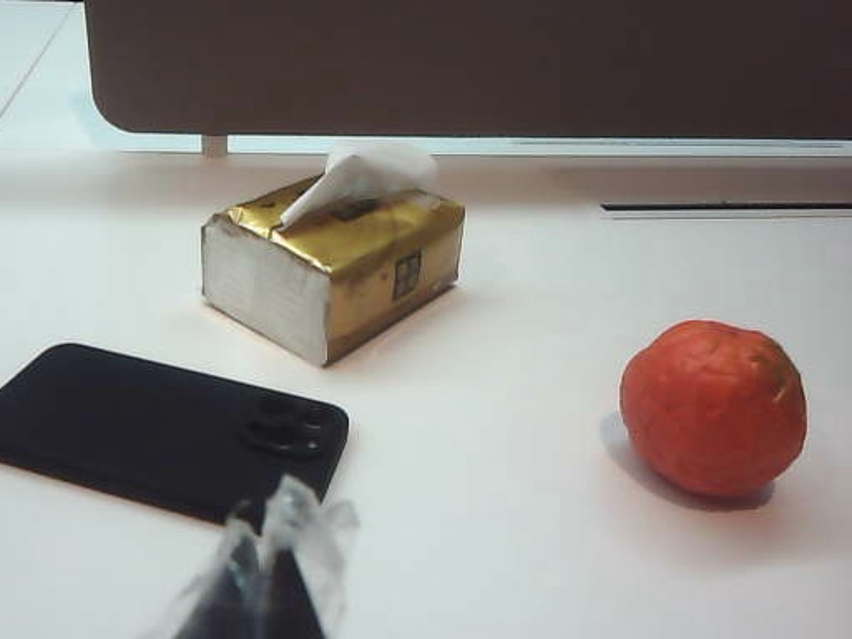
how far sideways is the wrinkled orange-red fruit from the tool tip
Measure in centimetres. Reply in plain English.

16.1cm to the right or so.

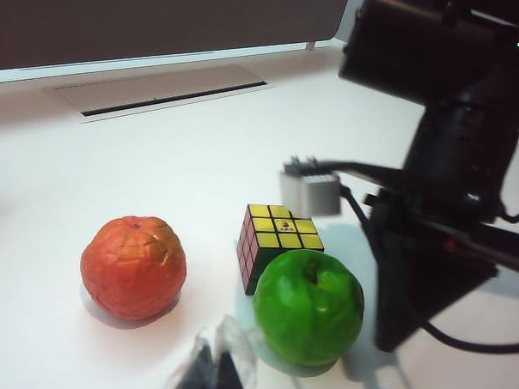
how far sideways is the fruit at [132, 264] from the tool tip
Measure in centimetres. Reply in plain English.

7.1cm to the left or so.

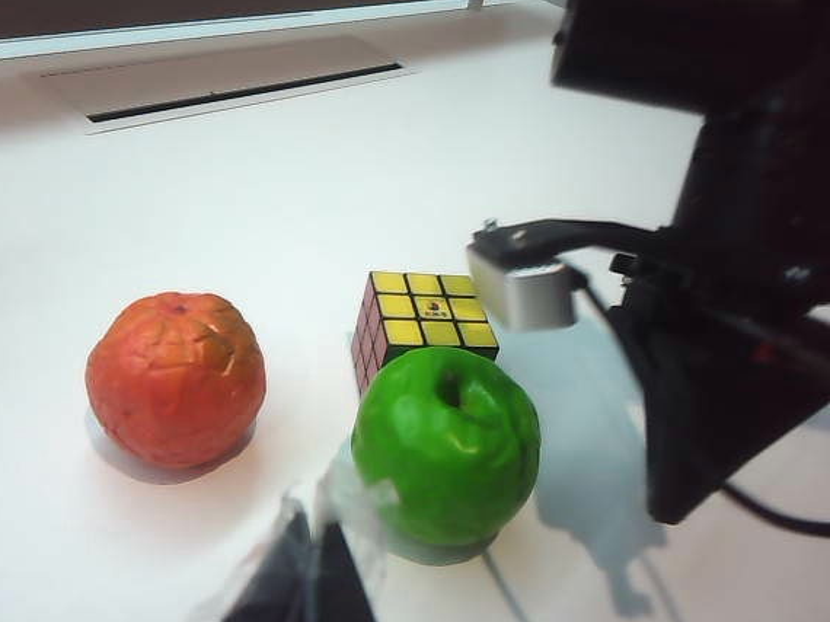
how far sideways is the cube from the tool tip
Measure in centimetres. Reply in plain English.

2.5cm to the right or so.

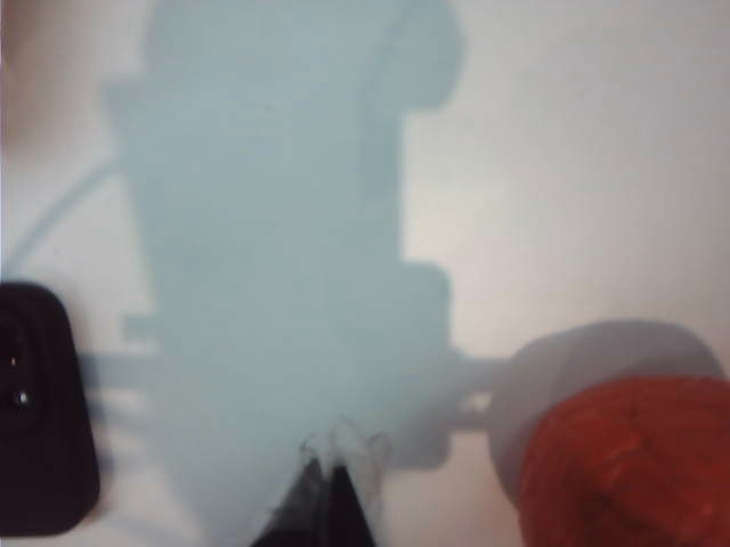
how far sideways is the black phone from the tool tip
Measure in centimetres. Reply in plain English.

8.8cm to the left or so.

